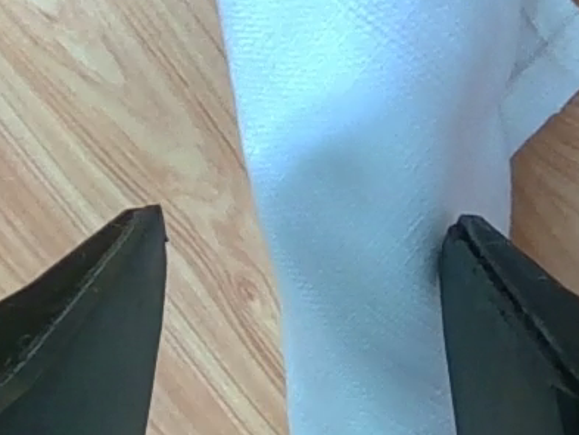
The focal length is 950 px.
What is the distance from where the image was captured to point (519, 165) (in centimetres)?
19.1

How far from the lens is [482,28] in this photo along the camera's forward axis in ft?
0.496

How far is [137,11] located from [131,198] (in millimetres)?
42

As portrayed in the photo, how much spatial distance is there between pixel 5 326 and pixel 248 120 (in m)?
0.070

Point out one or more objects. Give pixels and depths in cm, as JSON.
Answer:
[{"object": "napkin", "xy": [366, 42], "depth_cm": 14.5}]

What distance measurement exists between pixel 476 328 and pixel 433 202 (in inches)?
1.54

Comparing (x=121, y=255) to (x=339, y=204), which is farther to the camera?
(x=339, y=204)

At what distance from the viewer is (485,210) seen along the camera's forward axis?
16.5cm

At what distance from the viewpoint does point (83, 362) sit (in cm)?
10.0

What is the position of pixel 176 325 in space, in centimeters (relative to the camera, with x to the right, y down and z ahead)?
(-2.6, 2.4, 22.0)

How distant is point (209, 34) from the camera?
0.636 feet

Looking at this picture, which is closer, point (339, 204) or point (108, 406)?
point (108, 406)

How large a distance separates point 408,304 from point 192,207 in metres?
0.069

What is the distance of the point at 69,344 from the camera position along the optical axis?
0.095 meters

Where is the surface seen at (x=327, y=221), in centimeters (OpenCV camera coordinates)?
(0.6, 0.0, 15.3)

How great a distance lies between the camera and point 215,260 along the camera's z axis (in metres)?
0.212

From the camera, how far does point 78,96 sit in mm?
205
